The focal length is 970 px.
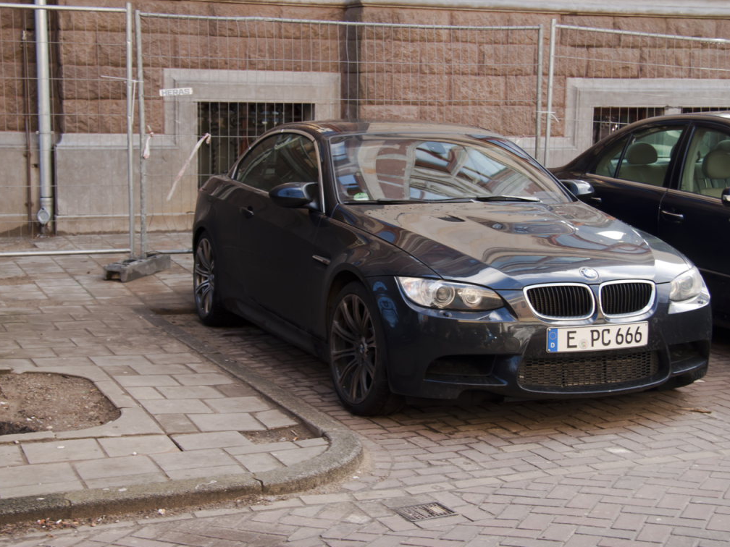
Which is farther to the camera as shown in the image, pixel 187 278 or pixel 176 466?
pixel 187 278

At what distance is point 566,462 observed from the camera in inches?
184

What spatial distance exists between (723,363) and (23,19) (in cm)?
875

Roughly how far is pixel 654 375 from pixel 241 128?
812cm

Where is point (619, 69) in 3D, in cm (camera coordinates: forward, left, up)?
(1362, -361, 290)

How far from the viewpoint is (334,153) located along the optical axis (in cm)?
613

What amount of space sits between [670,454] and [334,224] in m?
2.27

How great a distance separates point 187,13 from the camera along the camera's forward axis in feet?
39.1

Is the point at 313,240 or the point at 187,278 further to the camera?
the point at 187,278

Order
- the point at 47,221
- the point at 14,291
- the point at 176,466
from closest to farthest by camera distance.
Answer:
the point at 176,466 < the point at 14,291 < the point at 47,221

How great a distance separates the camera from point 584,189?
666cm

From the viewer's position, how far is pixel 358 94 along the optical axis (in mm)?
12252

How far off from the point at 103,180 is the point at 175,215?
1002mm

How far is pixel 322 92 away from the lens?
12.5 m

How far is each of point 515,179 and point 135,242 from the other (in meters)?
5.55

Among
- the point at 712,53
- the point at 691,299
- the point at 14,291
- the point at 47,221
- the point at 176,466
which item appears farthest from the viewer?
the point at 712,53

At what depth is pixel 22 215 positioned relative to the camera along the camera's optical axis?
1122cm

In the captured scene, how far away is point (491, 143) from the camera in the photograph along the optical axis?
259 inches

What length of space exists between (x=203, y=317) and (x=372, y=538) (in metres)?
4.04

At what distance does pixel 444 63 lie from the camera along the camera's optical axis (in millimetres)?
12353

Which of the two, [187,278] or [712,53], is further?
[712,53]

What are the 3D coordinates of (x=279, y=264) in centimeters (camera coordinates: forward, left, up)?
(625, 55, 6)

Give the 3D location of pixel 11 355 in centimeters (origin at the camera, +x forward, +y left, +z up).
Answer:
(627, 227, -53)
